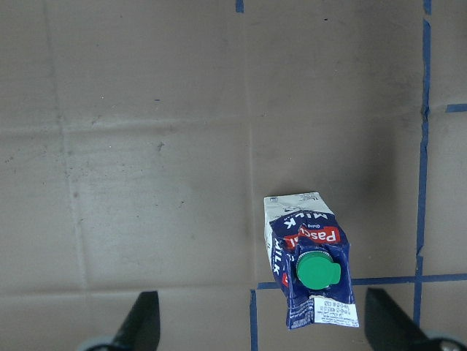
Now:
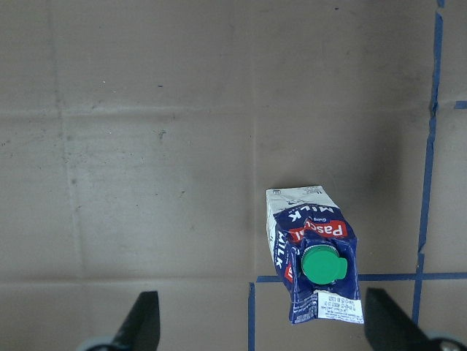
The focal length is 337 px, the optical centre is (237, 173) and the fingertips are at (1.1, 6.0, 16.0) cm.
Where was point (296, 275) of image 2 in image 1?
[291, 281]
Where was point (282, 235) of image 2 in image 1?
[277, 242]
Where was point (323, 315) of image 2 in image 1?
[319, 320]
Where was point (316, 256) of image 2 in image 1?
[310, 261]
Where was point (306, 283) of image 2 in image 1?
[302, 289]
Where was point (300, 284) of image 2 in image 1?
[295, 290]
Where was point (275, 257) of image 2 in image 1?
[273, 263]
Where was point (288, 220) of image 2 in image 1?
[283, 227]
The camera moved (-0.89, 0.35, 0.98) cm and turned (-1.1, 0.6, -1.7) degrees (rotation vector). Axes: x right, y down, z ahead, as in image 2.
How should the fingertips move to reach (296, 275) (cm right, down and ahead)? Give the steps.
In image 1: (291, 281)
Lens distortion: small
With the camera's turn undone = (291, 281) rotated by (1.1, -0.6, 1.7) degrees = (284, 275)
Parallax in x = 284 - 296 = -12 px
Pixels from centre = 284 - 237 = 47 px
Depth = (focal length * move right - pixels from centre * move ahead) / parallax = (337 * (-0.89) - 47 * 0.98) / (-12) = (-299.93 - 46.06) / (-12) = -345.99 / (-12) = 28.8 cm
Right of the camera = (x - centre x) * depth / focal length = (296 - 237) * 28.8 / 337 = 5.0 cm
Down from the camera = (y - centre y) * depth / focal length = (275 - 173) * 28.8 / 337 = 8.7 cm
Offset = (right, down, depth) - fingertips = (5.0, 8.7, 28.8) - (1.1, 6.0, 16.0) = (3.9, 2.7, 12.8) cm
Would the fingertips close on that exact spot? no
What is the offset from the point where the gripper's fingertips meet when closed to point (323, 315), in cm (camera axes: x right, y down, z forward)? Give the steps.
In image 1: (319, 320)
Lens distortion: small
With the camera's turn undone = (319, 320) rotated by (1.1, -0.6, 1.7) degrees = (310, 314)
Parallax in x = 310 - 323 = -13 px
Pixels from centre = 310 - 237 = 73 px
Depth = (focal length * move right - pixels from centre * move ahead) / parallax = (337 * (-0.89) - 73 * 0.98) / (-13) = (-299.93 - 71.54) / (-13) = -371.47 / (-13) = 28.6 cm
Right of the camera = (x - centre x) * depth / focal length = (323 - 237) * 28.6 / 337 = 7.3 cm
Down from the camera = (y - centre y) * depth / focal length = (315 - 173) * 28.6 / 337 = 12.1 cm
Offset = (right, down, depth) - fingertips = (7.3, 12.1, 28.6) - (1.1, 6.0, 16.0) = (6.2, 6.1, 12.6) cm
Would the fingertips close on that exact spot? no
